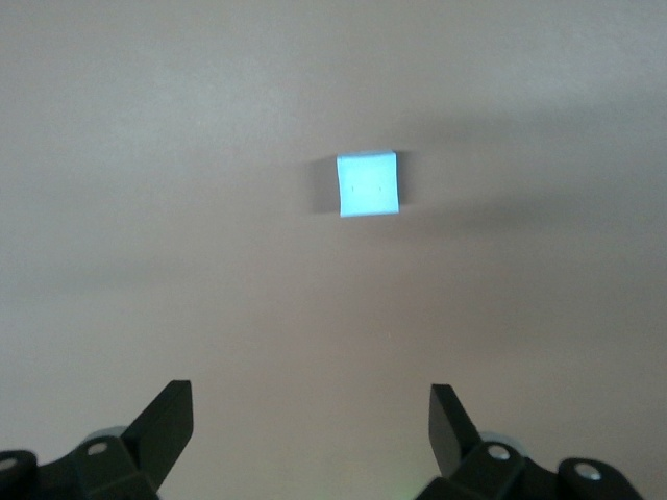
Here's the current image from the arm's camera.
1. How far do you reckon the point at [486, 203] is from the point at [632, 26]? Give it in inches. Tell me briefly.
Best guess: 8.7 inches.
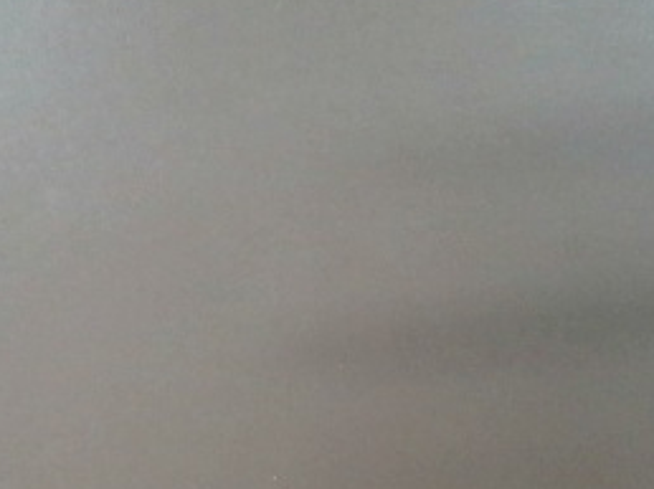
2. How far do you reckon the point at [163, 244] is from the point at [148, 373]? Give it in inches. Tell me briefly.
Best guess: 3.0 inches.
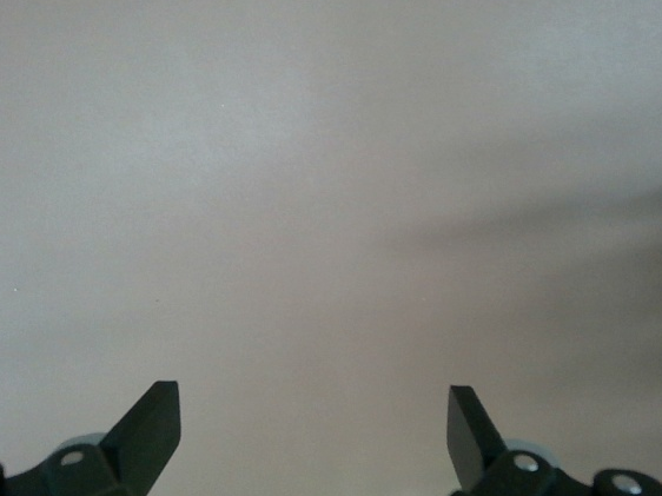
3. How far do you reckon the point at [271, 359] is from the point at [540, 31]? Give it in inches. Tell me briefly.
Best guess: 20.4 inches.
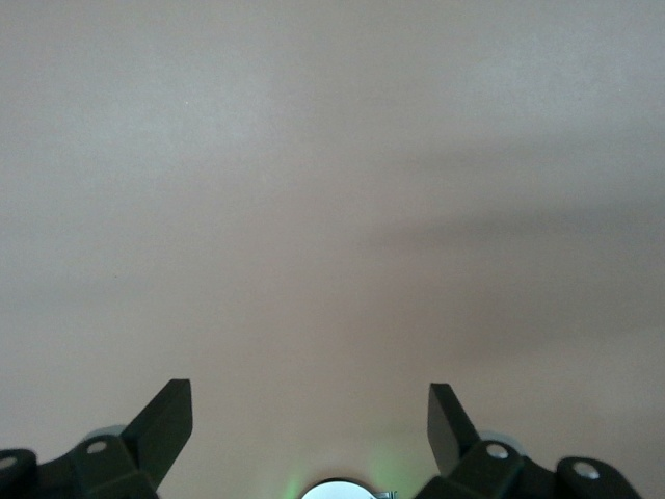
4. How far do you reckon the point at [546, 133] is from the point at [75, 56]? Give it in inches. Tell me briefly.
Best guess: 24.0 inches.
